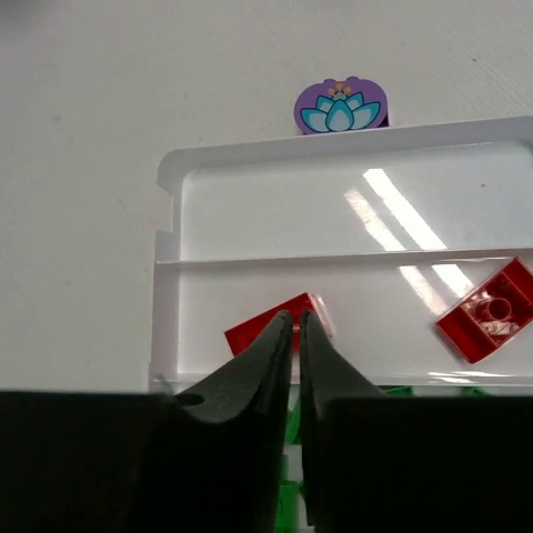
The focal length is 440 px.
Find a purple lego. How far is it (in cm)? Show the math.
Location: (351, 104)
Edge pixels: (295, 109), (385, 100)
Apparent span = sqrt((385 - 295)^2 + (109 - 100)^2) = 90 px
Physical span ≈ 6.1 cm
Depth = focal length * physical span / apparent span = 440 * 6.1 / 90 = 29.8 cm
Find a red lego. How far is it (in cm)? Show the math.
Location: (513, 297)
Edge pixels: (476, 288), (513, 334)
Apparent span = sqrt((513 - 476)^2 + (334 - 288)^2) = 59 px
Physical span ≈ 3.2 cm
Depth = focal length * physical span / apparent span = 440 * 3.2 / 59 = 23.9 cm
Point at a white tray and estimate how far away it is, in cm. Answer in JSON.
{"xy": [385, 221], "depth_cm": 30.4}
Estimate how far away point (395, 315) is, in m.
0.295
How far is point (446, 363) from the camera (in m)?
0.285
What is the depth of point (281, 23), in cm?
34.0
